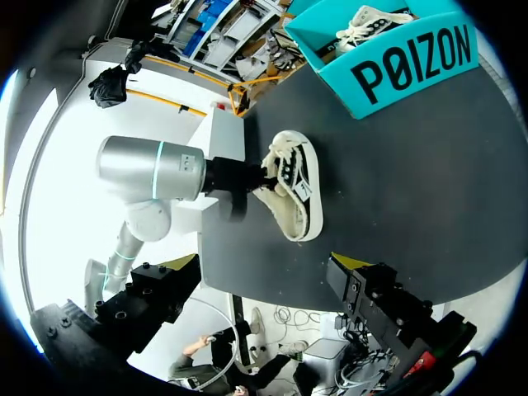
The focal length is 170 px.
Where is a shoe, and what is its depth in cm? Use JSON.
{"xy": [307, 212], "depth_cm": 31.0}
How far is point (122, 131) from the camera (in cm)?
126.6
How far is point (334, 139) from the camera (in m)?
0.343
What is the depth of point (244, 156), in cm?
60.1
